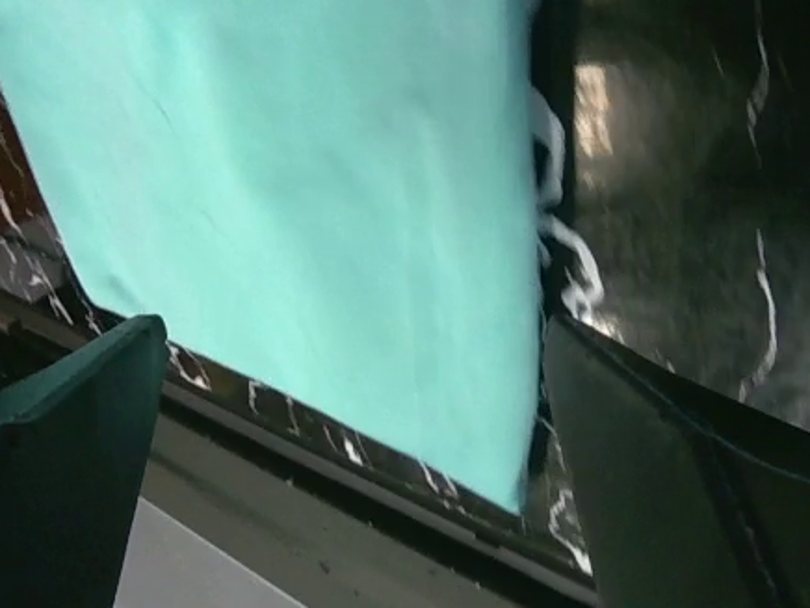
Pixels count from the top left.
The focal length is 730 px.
Compared with the jaws, the cloth located at (261, 51) is off to the left.
The along-axis distance from the fingertips to the cloth located at (261, 51) works out to 8.4 cm.
